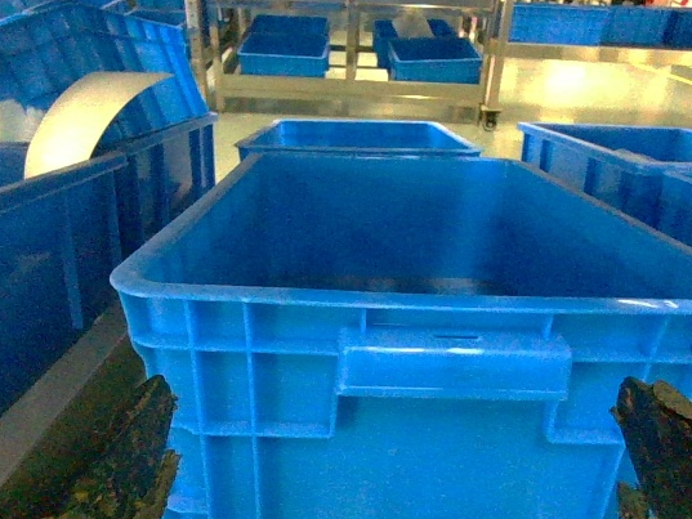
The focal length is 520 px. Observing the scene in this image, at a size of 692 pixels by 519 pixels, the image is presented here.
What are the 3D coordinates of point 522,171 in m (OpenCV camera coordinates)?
(0.192, -0.095, 0.568)

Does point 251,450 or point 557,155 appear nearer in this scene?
point 251,450

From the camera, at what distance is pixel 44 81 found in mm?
617

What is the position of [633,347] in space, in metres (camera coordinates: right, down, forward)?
(0.133, 0.041, 0.237)

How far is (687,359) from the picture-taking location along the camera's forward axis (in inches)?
9.26

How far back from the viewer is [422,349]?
223mm

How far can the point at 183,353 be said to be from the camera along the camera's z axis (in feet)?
0.786

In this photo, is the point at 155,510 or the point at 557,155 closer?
the point at 155,510

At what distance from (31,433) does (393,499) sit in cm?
25.4

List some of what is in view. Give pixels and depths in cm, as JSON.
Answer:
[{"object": "curved white sheet", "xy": [88, 115], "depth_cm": 55.1}]

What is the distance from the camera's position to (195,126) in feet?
2.922

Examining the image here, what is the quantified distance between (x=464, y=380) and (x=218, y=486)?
14.2 cm

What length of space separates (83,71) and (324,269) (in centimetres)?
37.2

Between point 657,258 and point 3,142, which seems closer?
point 657,258

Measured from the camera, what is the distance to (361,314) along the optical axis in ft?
0.746

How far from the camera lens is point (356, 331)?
229 mm

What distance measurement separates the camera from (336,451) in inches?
10.28

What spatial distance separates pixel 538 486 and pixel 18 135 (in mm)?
668
